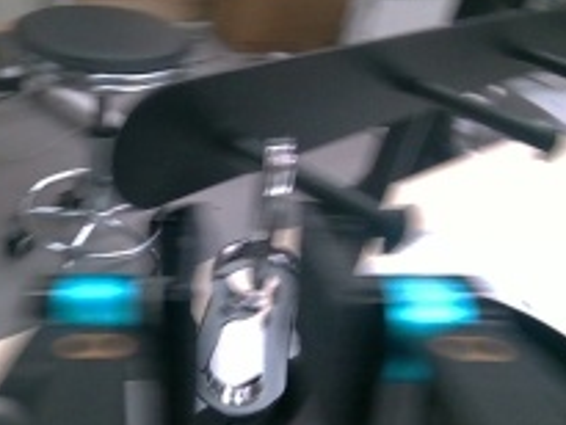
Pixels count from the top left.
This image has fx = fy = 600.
1. Which is at a greater distance from the camera, the surface at (x=564, y=277) or the surface at (x=70, y=26)?
the surface at (x=70, y=26)
2. So how far away from us is the surface at (x=53, y=175) in this picture?
1567 mm
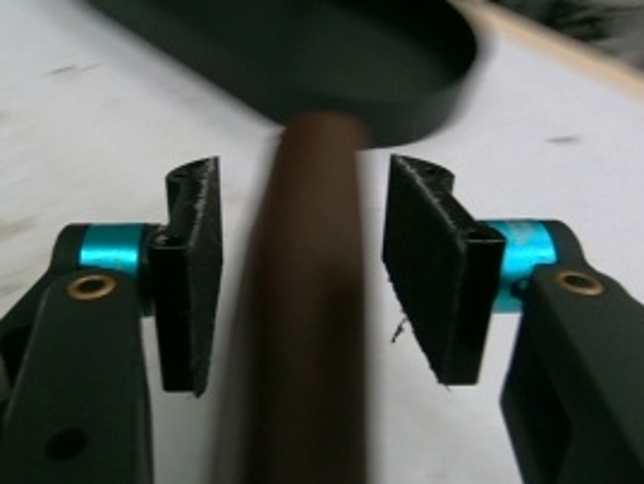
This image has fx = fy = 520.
3. Which is at a greater distance from the camera, the surface at (x=408, y=336) or the surface at (x=530, y=245)?
the surface at (x=408, y=336)
4. So how far away from us is the surface at (x=386, y=413) in this picture?
181 mm
